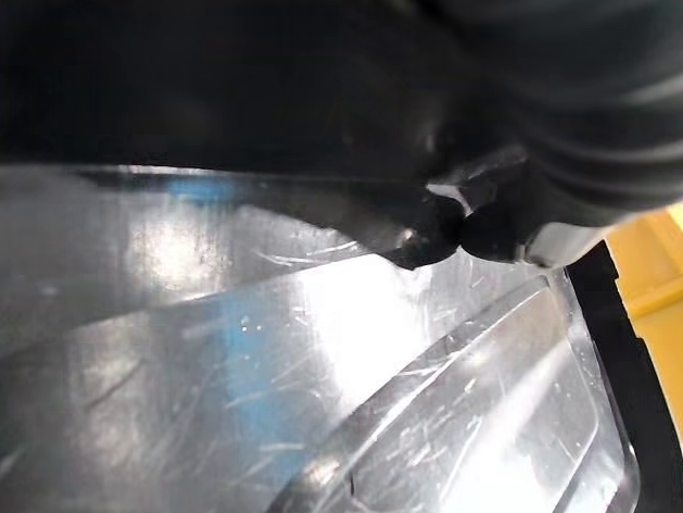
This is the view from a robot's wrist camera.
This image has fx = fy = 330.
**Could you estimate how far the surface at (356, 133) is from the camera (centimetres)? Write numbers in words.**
Eight centimetres

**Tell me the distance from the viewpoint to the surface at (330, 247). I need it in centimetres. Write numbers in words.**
Nine centimetres

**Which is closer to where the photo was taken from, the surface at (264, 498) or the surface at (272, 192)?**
The surface at (264, 498)

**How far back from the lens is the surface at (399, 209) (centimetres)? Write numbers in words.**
Eleven centimetres

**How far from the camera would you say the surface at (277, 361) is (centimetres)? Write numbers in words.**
Seven centimetres

